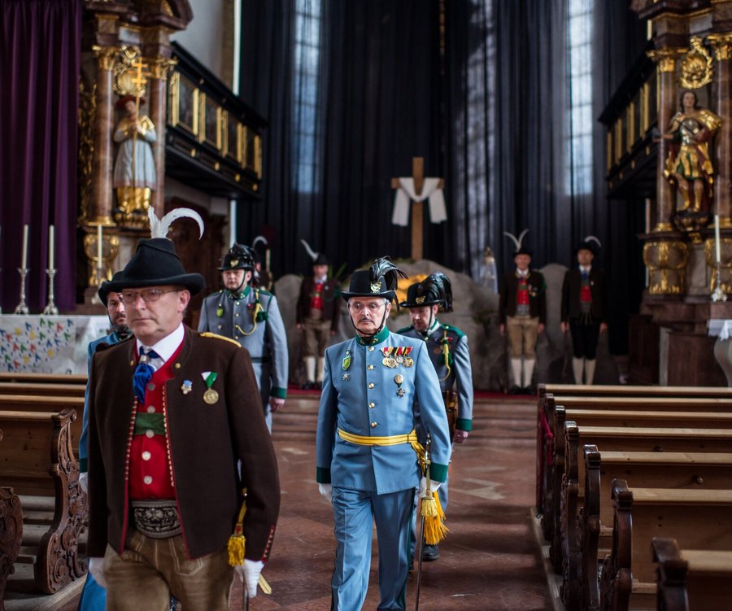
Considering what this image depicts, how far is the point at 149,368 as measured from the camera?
6.92 feet

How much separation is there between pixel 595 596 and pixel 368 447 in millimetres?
1099

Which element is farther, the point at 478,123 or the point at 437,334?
the point at 478,123

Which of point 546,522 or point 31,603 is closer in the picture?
point 31,603

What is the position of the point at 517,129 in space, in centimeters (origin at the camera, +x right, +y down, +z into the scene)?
(286, -332, 1483)

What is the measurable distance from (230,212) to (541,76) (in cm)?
631

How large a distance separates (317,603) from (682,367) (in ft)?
19.7

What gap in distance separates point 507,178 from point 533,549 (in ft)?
35.7

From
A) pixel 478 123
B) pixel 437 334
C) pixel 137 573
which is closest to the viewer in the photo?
pixel 137 573

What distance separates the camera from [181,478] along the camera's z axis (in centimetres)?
207

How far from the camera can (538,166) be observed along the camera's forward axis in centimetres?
1457

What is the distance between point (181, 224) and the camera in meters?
12.3

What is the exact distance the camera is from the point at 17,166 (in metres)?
8.73

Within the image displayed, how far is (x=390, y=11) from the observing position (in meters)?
15.4

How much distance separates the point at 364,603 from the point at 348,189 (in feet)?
40.0

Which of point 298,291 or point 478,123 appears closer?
point 298,291

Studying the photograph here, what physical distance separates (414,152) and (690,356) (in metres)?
8.18

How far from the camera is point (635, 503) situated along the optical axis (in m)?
2.55

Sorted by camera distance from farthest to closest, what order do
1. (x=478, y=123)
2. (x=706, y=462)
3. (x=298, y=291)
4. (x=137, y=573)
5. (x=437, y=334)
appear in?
(x=478, y=123) → (x=298, y=291) → (x=437, y=334) → (x=706, y=462) → (x=137, y=573)

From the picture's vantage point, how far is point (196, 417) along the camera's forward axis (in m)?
2.11

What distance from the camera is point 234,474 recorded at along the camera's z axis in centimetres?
217

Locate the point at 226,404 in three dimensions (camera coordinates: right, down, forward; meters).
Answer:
(-0.39, 0.27, 2.17)

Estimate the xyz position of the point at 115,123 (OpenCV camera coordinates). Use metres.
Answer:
(-2.87, -2.09, 9.02)
